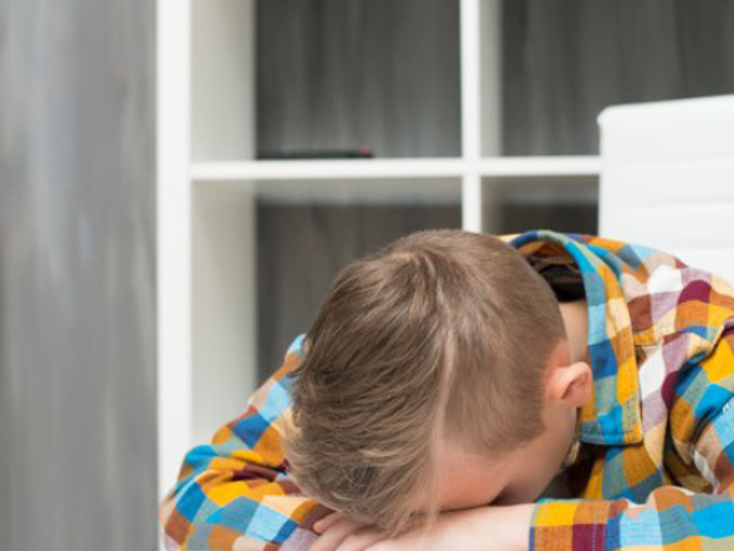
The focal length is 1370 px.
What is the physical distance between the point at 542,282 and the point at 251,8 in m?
1.46

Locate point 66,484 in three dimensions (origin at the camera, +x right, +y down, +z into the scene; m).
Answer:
(-0.53, 0.37, 2.43)

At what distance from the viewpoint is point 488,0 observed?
204cm

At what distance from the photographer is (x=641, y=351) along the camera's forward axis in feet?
3.47

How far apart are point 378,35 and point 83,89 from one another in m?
0.52

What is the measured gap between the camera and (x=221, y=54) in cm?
215

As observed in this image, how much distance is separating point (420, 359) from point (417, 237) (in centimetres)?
15

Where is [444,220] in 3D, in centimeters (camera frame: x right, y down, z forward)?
(13, -9, 231)

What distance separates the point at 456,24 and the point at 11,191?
83 centimetres

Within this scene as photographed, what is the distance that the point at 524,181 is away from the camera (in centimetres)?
211

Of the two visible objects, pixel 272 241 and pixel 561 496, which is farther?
pixel 272 241

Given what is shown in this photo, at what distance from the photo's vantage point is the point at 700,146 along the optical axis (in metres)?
1.55

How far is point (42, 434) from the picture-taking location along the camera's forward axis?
2.44 meters

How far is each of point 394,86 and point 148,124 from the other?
43cm

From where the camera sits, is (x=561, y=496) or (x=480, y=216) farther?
(x=480, y=216)

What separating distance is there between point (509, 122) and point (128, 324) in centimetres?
74

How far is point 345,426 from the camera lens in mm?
882

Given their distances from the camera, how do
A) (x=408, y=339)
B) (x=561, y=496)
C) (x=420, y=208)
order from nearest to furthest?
(x=408, y=339) < (x=561, y=496) < (x=420, y=208)

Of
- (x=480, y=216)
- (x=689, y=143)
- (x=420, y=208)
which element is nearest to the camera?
(x=689, y=143)

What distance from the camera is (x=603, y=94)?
2273mm

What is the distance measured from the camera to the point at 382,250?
964 millimetres

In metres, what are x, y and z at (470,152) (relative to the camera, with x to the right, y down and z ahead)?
(0.15, -0.17, 1.93)

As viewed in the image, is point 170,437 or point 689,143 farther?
point 170,437
